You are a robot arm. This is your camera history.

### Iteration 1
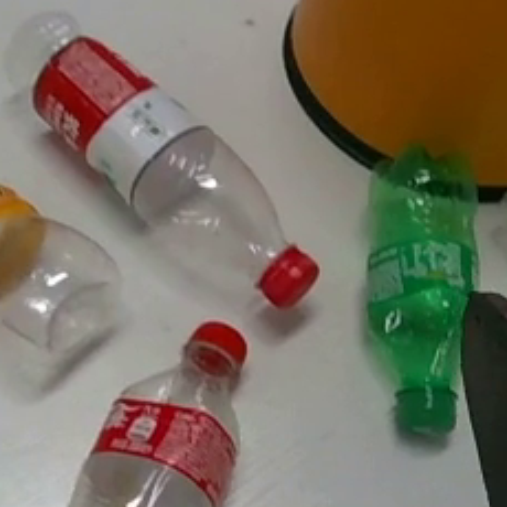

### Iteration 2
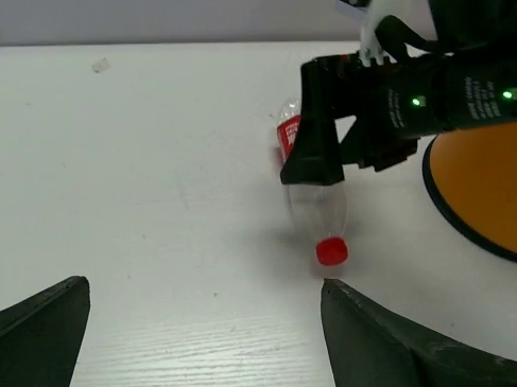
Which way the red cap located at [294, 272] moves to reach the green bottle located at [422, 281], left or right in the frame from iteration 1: right.
